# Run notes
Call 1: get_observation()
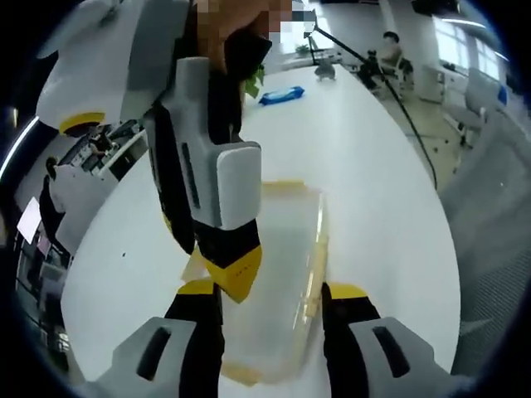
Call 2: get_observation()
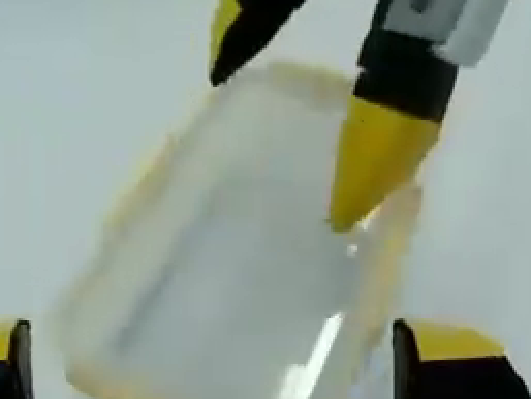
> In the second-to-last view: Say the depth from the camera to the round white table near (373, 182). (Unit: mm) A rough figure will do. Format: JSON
{"answer_mm": 232}
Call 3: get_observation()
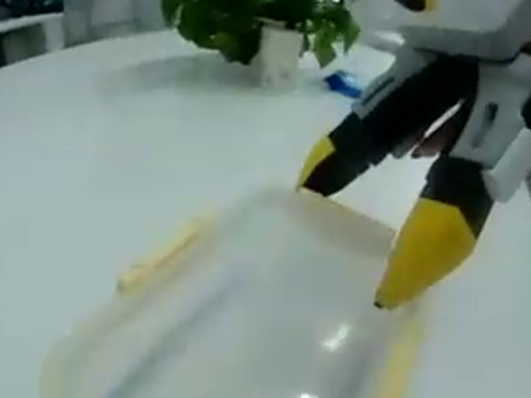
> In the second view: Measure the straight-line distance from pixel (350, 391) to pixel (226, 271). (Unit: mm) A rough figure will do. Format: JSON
{"answer_mm": 91}
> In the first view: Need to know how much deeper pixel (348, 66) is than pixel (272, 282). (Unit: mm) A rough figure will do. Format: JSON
{"answer_mm": 2156}
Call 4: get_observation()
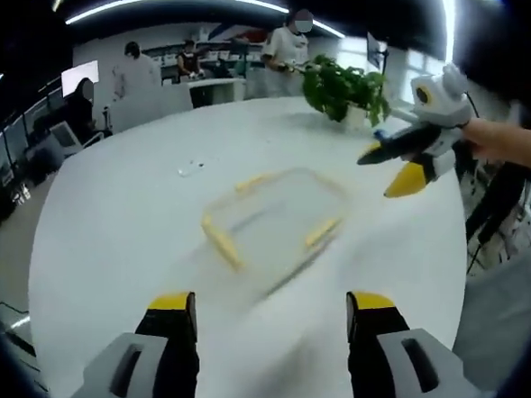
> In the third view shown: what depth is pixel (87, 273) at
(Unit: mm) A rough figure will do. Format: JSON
{"answer_mm": 231}
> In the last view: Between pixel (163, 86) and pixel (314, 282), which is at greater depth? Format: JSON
{"answer": "pixel (163, 86)"}
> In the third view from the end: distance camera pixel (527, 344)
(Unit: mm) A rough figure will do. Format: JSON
{"answer_mm": 194}
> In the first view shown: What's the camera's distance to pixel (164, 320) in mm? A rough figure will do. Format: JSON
{"answer_mm": 50}
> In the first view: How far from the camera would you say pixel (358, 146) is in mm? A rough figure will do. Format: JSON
{"answer_mm": 298}
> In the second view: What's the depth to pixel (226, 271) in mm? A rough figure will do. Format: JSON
{"answer_mm": 234}
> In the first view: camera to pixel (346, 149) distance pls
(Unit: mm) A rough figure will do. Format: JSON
{"answer_mm": 300}
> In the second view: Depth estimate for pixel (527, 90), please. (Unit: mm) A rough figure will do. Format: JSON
{"answer_mm": 304}
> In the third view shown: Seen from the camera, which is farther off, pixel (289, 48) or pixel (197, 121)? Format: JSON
{"answer": "pixel (289, 48)"}
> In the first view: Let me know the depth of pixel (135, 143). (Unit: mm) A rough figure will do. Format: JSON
{"answer_mm": 2211}
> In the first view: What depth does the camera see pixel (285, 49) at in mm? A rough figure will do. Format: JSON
{"answer_mm": 2905}
